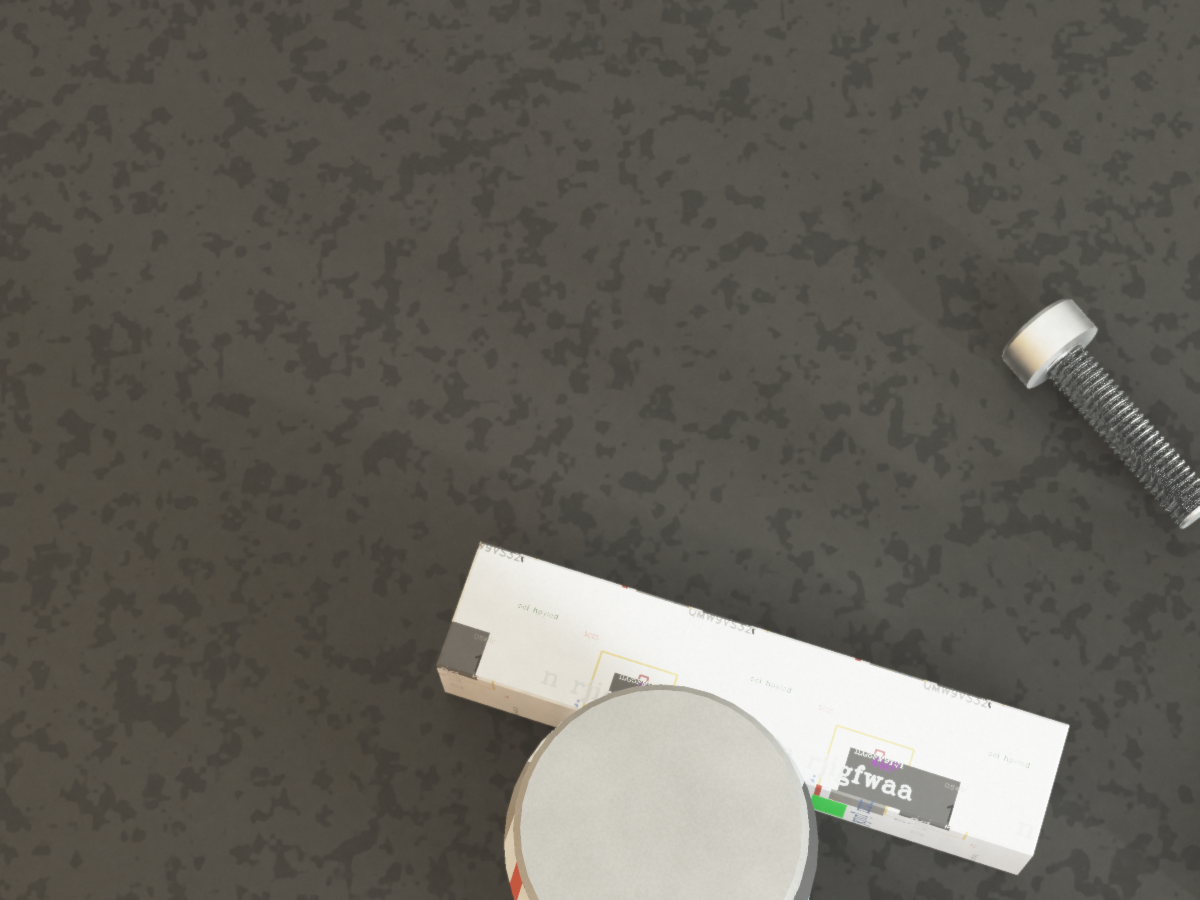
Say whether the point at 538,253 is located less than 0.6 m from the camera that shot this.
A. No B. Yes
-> A.
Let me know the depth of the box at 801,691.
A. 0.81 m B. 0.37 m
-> A.
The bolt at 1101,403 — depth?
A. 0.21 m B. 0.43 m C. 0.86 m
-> C.
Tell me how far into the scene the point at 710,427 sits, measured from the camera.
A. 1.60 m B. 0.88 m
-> B.
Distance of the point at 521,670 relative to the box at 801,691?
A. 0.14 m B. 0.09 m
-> B.
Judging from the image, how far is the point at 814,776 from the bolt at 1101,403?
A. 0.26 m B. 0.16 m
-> B.
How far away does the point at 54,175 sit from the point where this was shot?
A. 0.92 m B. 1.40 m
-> A.
